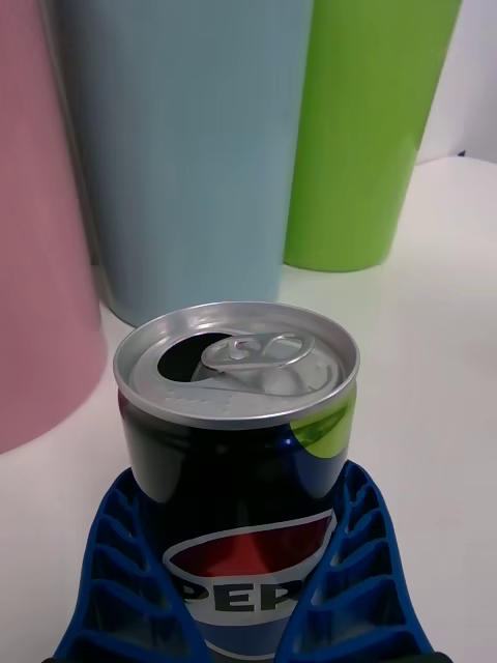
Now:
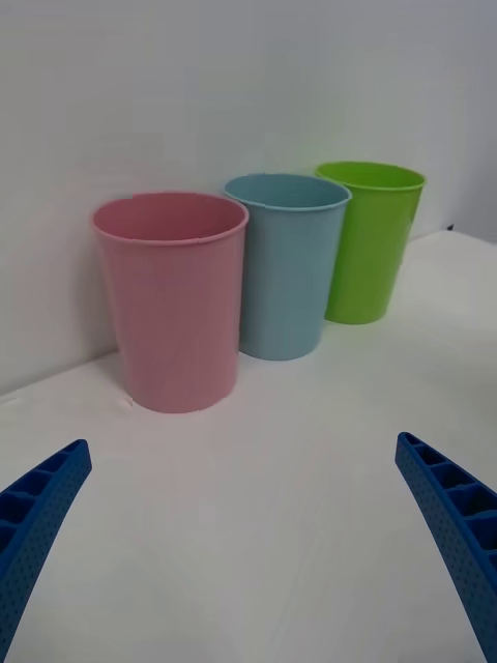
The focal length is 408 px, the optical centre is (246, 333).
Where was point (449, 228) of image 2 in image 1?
[461, 154]
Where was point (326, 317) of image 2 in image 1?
[290, 261]
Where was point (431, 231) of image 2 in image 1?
[439, 154]
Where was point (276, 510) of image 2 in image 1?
out of view
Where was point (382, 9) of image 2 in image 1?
out of view
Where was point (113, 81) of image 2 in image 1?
out of view
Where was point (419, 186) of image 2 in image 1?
out of view
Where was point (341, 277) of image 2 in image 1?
[312, 181]
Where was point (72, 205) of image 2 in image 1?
out of view
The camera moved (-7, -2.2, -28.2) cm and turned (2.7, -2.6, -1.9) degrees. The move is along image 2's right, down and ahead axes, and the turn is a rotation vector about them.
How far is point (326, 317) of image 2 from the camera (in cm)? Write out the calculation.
In image 1: (290, 261)
Lens distortion: small
With the camera's turn undone = (290, 261) rotated by (-2.7, 2.6, 1.9) degrees = (311, 282)
Parallax in y = 282 − 317 = -35 px
Pixels from centre = 282 − 333 = -51 px
Depth = (focal length × move down − pixels from centre × move ahead) / parallax = (408 × (-2.2) − (-51) × (-28.2)) / (-35) = (-897.6 − 1438.2) / (-35) = -2335.8 / (-35) = 66.7 cm
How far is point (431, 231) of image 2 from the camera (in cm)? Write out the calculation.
In image 1: (439, 154)
Lens distortion: small
With the camera's turn undone = (439, 154) rotated by (-2.7, 2.6, 1.9) degrees = (464, 179)
Parallax in y = 179 − 231 = -52 px
Pixels from centre = 179 − 333 = -154 px
Depth = (focal length × move down − pixels from centre × move ahead) / parallax = (408 × (-2.2) − (-154) × (-28.2)) / (-52) = (-897.6 − 4342.8) / (-52) = -5240.4 / (-52) = 100.8 cm
